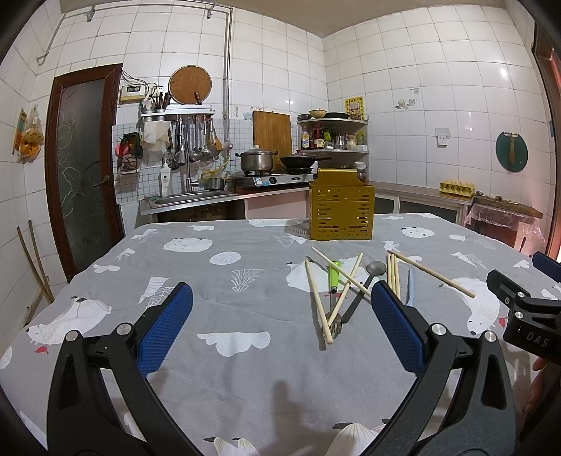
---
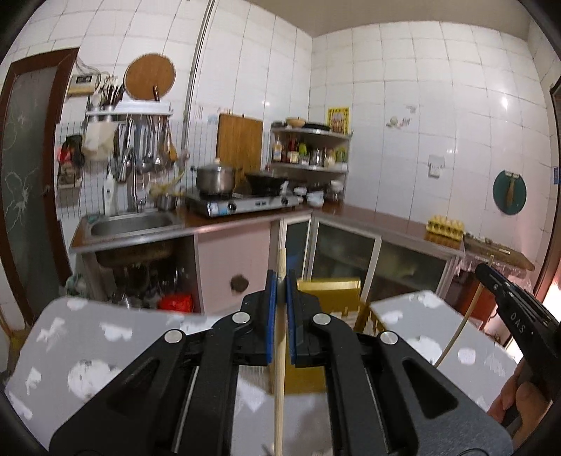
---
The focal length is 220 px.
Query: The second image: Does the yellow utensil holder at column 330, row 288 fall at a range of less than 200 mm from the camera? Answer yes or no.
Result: no
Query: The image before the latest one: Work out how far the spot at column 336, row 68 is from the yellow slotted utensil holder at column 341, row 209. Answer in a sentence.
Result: The yellow slotted utensil holder at column 341, row 209 lies at a distance from the spot at column 336, row 68 of about 2515 mm.
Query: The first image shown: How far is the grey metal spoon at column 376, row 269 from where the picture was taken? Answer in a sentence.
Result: Measured from the camera, the grey metal spoon at column 376, row 269 is 347 mm away.
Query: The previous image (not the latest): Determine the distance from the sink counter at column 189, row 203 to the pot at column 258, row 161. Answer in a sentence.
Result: The estimated distance from the pot at column 258, row 161 to the sink counter at column 189, row 203 is 635 mm.
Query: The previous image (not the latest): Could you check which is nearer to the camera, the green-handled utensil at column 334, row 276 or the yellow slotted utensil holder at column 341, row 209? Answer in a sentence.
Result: From the camera's viewpoint, the closer of the green-handled utensil at column 334, row 276 and the yellow slotted utensil holder at column 341, row 209 is the green-handled utensil.
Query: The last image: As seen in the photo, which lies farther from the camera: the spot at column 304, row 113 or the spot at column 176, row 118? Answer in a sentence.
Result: Between the spot at column 304, row 113 and the spot at column 176, row 118, the object deeper in the scene is the spot at column 304, row 113.
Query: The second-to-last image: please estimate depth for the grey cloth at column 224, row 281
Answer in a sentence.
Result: The camera sees the grey cloth at column 224, row 281 at a depth of 328 mm.
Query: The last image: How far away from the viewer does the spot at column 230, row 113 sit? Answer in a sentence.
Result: The spot at column 230, row 113 appears at a camera distance of 1531 mm.
